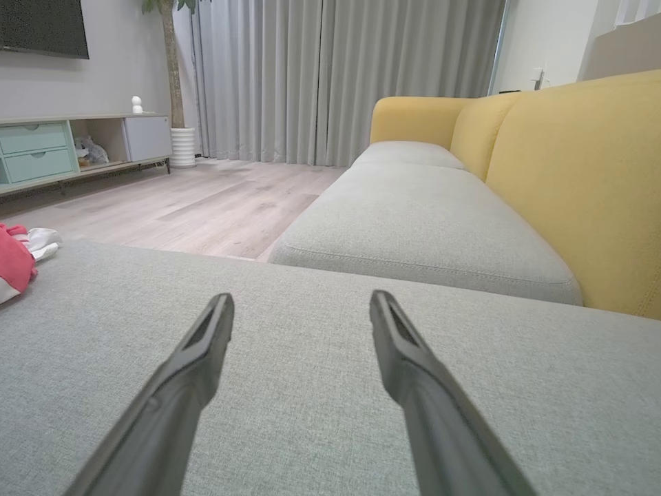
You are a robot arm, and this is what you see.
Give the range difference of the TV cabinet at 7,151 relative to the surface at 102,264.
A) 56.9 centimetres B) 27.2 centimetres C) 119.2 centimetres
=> C) 119.2 centimetres
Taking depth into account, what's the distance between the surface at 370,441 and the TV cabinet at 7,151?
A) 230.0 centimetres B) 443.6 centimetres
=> A) 230.0 centimetres
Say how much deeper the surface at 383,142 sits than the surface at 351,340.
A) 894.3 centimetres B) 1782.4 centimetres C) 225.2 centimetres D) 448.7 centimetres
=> C) 225.2 centimetres
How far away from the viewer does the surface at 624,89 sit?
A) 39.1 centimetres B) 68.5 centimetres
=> B) 68.5 centimetres
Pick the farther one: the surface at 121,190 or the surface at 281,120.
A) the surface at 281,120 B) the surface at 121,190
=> A) the surface at 281,120
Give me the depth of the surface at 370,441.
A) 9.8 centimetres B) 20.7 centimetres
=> B) 20.7 centimetres
